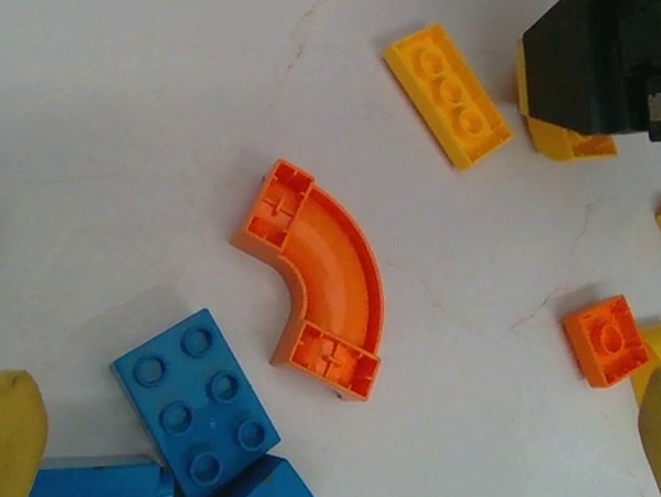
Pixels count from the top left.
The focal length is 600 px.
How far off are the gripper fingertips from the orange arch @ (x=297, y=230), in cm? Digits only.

12.7

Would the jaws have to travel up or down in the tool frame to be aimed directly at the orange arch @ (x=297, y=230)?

down

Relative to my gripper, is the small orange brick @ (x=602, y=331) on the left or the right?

right

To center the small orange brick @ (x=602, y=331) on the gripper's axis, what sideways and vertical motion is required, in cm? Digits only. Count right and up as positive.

11.6, -10.1

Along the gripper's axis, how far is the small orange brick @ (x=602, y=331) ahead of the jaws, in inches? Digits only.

5.4

